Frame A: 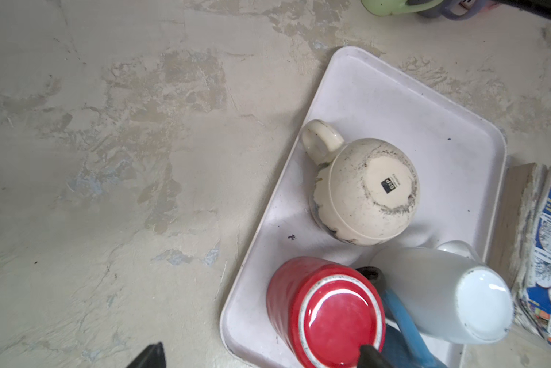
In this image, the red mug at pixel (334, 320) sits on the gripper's right.
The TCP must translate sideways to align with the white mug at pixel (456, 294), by 0.155m right.
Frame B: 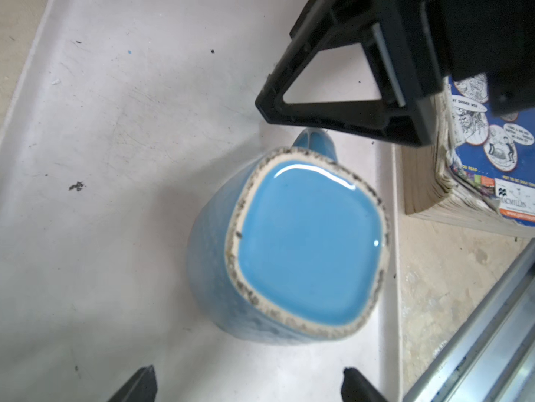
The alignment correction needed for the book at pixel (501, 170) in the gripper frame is 0.208m right and 0.027m up.
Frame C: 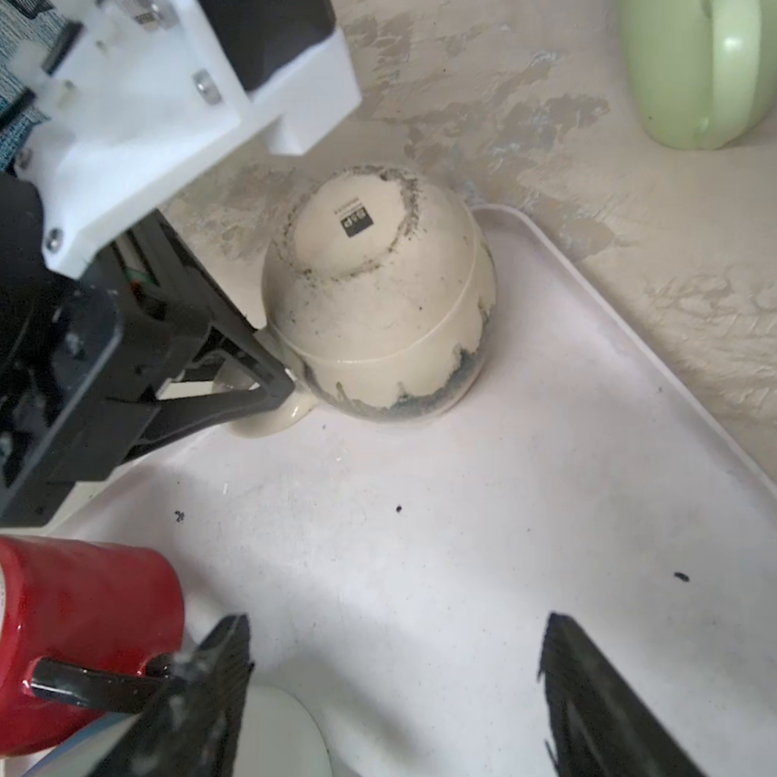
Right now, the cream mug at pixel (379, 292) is 0.108m from the gripper tips.
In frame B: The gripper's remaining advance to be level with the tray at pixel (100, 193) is 0.091m.
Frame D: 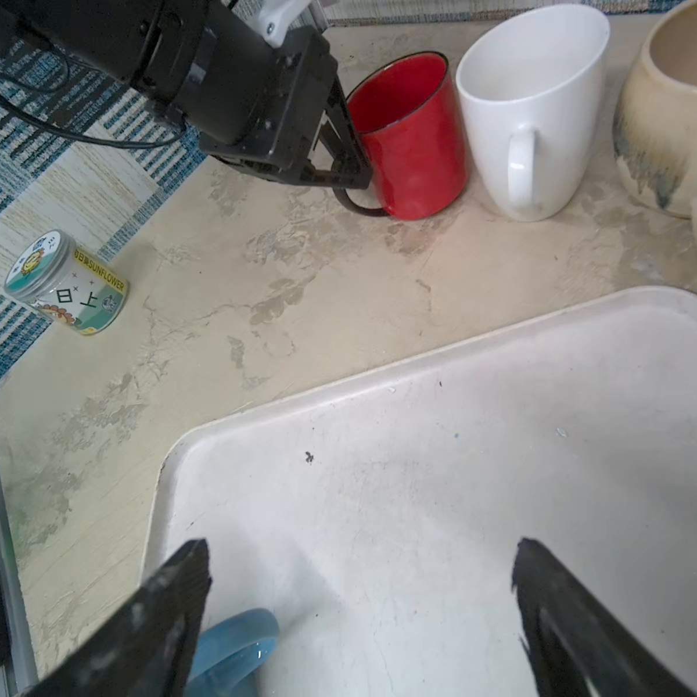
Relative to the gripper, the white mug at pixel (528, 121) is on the right.
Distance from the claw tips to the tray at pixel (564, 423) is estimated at 0.171m.
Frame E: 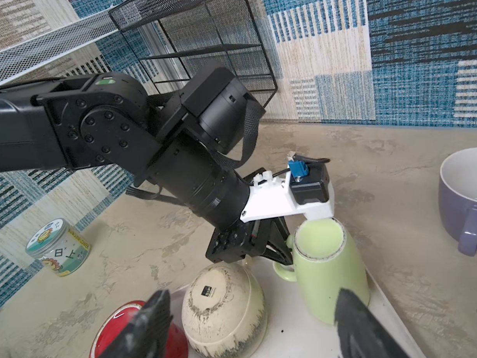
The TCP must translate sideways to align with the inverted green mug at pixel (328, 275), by 0.080m right.
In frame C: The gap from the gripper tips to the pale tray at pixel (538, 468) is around 0.139m.
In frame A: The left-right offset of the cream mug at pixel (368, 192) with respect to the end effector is 0.094m right.
